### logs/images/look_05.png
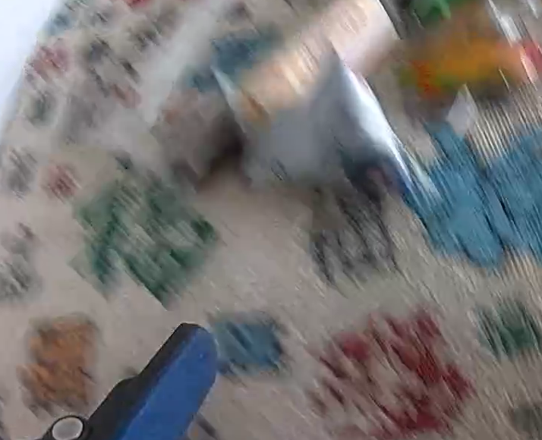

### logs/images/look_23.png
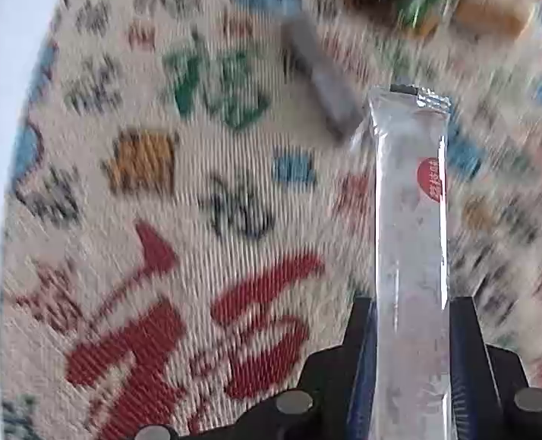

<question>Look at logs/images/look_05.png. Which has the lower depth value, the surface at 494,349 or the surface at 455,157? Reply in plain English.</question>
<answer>Between the surface at 455,157 and the surface at 494,349, the nearer to the camera turns out to be the surface at 494,349.</answer>
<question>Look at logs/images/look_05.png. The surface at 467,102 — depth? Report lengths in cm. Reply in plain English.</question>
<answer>Measured from the camera, the surface at 467,102 is 19.0 centimeters away.</answer>
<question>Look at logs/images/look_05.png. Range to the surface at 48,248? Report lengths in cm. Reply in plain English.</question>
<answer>As far as I can tell, the surface at 48,248 is 18.9 centimeters from the camera.</answer>
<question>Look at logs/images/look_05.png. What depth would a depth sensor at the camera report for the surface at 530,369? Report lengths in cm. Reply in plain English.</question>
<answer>From the lens, the surface at 530,369 is about 13.0 centimeters away.</answer>
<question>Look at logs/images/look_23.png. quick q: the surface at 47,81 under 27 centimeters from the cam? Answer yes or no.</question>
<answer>yes</answer>
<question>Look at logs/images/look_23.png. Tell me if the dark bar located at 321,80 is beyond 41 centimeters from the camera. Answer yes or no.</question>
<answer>no</answer>
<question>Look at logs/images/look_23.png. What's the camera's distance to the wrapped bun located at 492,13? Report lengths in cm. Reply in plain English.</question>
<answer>The camera is separated from the wrapped bun located at 492,13 by 33.8 centimeters.</answer>
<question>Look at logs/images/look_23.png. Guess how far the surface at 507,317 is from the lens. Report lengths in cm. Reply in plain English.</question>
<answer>The distance from the camera to the surface at 507,317 is 23.3 centimeters.</answer>
